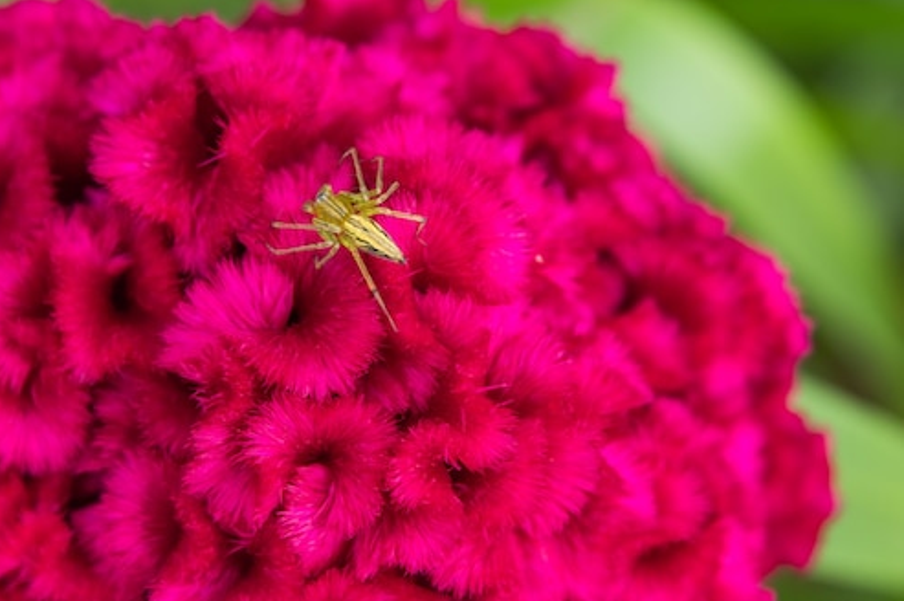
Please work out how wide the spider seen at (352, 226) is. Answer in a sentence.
Side to side, the width of the spider seen at (352, 226) is about 0.6 in.
